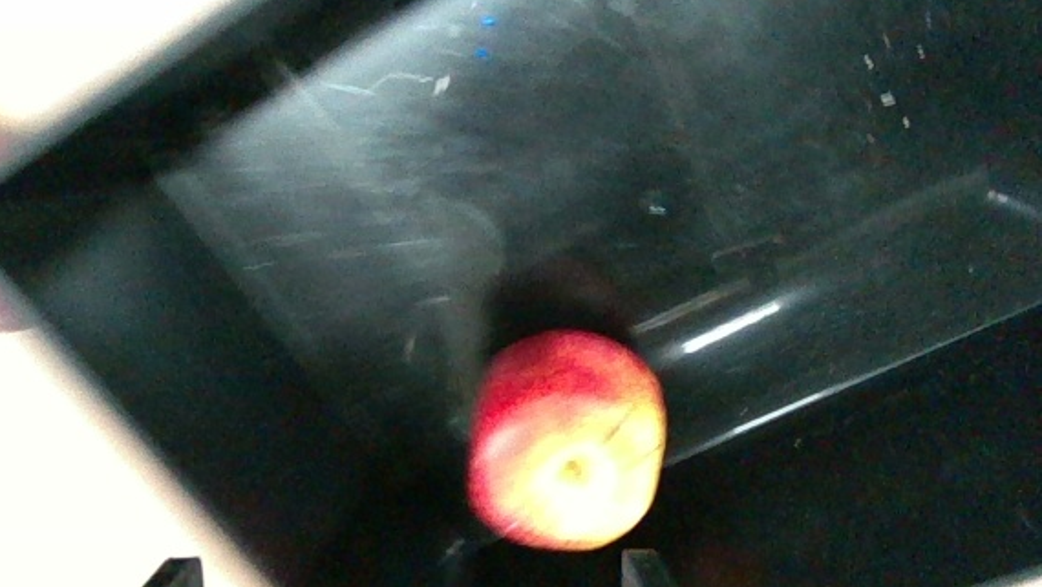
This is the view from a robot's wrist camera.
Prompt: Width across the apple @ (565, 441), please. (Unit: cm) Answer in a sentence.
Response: The width across the apple @ (565, 441) works out to 6.5 centimeters.

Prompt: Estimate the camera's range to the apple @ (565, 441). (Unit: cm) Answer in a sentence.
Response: The apple @ (565, 441) sits 23.0 centimeters from the camera.

